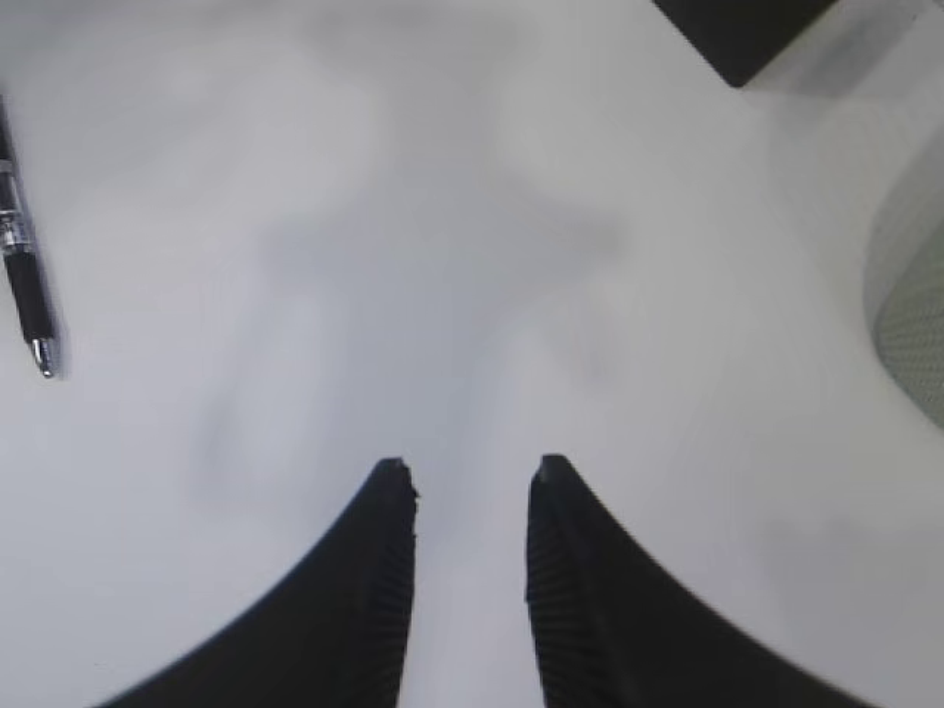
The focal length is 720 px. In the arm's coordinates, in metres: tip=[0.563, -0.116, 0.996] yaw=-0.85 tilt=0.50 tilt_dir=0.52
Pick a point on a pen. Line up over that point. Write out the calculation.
Pen: at (25, 279)
Spot straight below the gripper: (410, 411)
Gap right in the image ~ -0.161 m
Gap up in the image ~ 0.059 m
Image right, in the arm's axes = (cos(yaw), sin(yaw)) = (cos(-0.85), sin(-0.85)) = (0.660, -0.751)
Image up, in the arm's axes = (-sin(yaw), cos(yaw)) = (0.751, 0.660)
Move = gap right * image right + gap up * image up = -0.161 * (0.660, -0.751) + 0.059 * (0.751, 0.660) = (-0.062, 0.160) m
New position = tip + move = (0.563, -0.116) + (-0.062, 0.160) = (0.501, 0.044) m
Distance to move = sqrt((-0.062)**2 + 0.160**2) = 0.172 m
Lined up already (within 0.02 m)? 0.172 >= 0.02, so no
